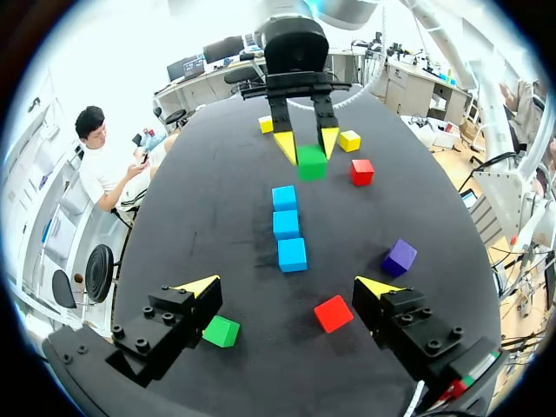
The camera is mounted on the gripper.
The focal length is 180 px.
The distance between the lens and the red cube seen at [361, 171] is 0.258 meters.
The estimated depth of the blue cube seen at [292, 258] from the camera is 0.195 meters.
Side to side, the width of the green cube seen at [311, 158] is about 0.030 meters.
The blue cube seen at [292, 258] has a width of 0.030 meters.
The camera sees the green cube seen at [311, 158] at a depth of 0.189 meters.
